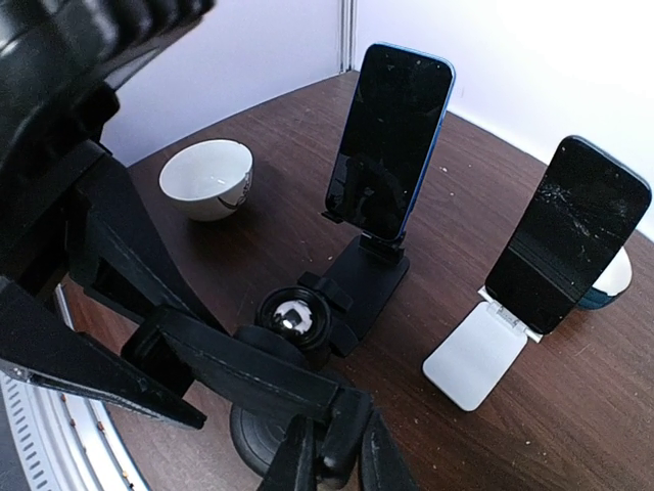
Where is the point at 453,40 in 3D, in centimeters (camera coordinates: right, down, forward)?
(23.1, -38.6, 55.6)

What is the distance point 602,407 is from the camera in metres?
0.256

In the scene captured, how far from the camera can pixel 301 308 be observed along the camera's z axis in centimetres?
11.8

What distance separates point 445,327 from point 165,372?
0.288m

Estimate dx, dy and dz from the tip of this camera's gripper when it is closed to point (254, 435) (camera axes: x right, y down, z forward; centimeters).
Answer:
(-6.4, 10.1, 15.5)

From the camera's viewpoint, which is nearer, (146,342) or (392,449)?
(392,449)

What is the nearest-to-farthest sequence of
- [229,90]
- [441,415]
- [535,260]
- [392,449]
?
[392,449] < [535,260] < [441,415] < [229,90]

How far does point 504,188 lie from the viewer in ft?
1.543

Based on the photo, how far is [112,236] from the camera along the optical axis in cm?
8.7

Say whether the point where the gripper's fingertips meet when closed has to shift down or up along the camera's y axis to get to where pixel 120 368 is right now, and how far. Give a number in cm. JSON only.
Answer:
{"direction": "up", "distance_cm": 2.0}

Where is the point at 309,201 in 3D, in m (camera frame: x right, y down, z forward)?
(-0.030, -0.054, 0.443)

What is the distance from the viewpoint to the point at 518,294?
0.792 feet

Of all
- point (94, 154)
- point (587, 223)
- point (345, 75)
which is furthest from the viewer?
point (345, 75)

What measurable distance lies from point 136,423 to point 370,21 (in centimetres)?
82.4

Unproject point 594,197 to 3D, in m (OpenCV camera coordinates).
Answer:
(0.164, -0.028, 0.173)

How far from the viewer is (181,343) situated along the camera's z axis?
93 mm

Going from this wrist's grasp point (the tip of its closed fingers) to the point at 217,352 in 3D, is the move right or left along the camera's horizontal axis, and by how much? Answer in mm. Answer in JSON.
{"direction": "left", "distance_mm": 34}

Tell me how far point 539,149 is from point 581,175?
0.449 meters

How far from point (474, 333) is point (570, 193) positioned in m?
0.178

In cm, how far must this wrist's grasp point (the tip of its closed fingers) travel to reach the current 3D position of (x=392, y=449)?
2.7

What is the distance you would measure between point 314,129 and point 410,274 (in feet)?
1.030

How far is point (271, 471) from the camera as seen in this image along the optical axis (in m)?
0.061

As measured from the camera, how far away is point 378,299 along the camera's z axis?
343mm

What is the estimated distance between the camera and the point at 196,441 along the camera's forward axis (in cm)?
25.1

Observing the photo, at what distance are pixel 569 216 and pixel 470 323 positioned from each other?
16.6 centimetres

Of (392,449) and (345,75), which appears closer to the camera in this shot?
(392,449)

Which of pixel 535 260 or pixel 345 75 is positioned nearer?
pixel 535 260
